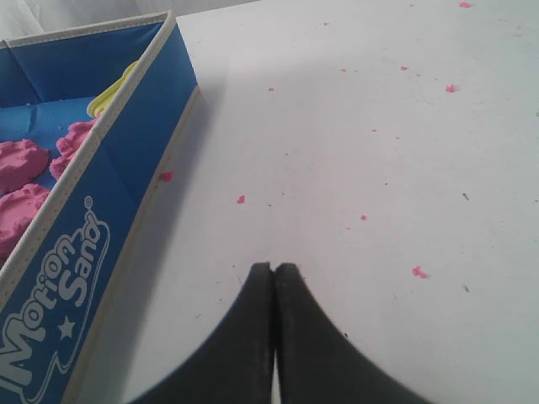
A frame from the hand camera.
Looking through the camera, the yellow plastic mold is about 447 millimeters away.
